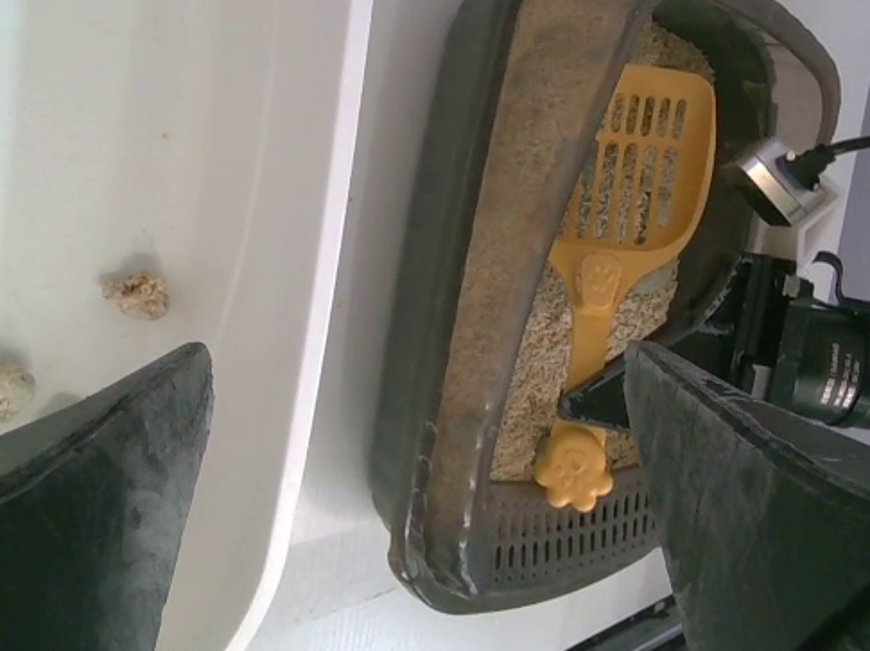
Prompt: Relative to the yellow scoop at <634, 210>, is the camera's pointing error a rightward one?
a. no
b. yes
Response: a.

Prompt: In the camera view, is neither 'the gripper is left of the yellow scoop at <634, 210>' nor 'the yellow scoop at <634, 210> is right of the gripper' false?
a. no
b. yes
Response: b.

